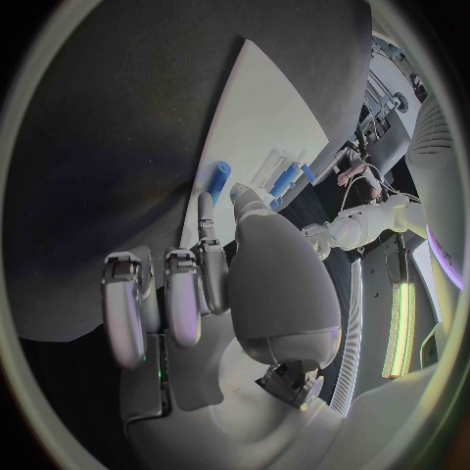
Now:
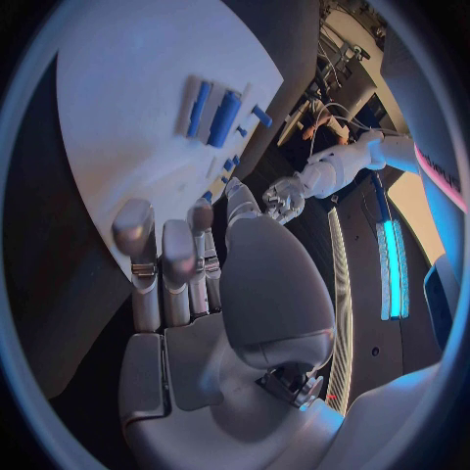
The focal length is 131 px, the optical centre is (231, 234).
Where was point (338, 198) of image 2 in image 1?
[364, 250]
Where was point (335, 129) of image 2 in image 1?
[369, 180]
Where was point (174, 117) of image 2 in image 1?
[256, 171]
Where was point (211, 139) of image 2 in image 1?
[272, 191]
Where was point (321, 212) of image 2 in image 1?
[346, 262]
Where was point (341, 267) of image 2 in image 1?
[355, 321]
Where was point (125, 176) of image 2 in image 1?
[216, 202]
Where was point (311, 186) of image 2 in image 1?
[338, 238]
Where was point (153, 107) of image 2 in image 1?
[248, 165]
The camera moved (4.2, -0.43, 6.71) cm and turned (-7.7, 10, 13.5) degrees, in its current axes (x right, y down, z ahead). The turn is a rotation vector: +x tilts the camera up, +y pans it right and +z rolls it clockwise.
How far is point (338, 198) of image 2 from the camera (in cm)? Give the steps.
In image 1: (364, 250)
Lens distortion: too large to triangulate
Depth ≈ 225.2 cm
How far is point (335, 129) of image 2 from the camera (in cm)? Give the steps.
In image 1: (369, 180)
Lens distortion: too large to triangulate
Depth ≈ 106.0 cm
